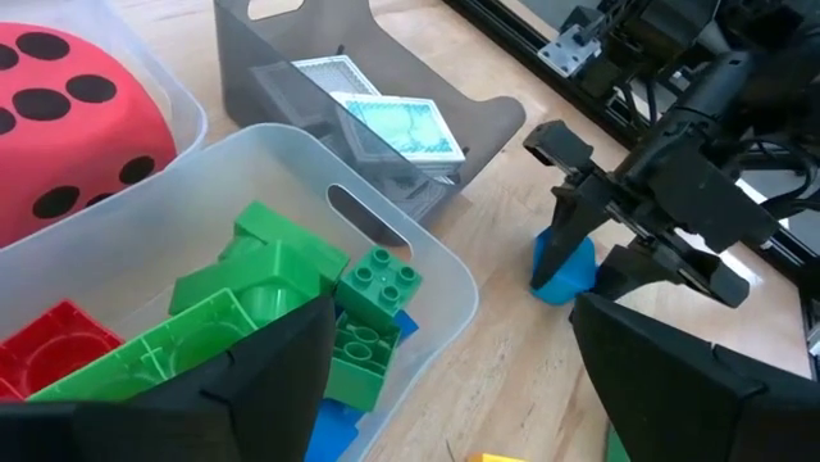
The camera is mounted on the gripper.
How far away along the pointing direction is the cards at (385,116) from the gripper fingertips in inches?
8.8 inches.

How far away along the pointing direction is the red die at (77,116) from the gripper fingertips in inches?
2.9 inches.

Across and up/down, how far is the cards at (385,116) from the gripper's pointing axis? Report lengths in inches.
Left 1.3 inches, up 1.3 inches.

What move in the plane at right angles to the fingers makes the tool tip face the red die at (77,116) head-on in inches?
Left 5.7 inches, up 1.7 inches.

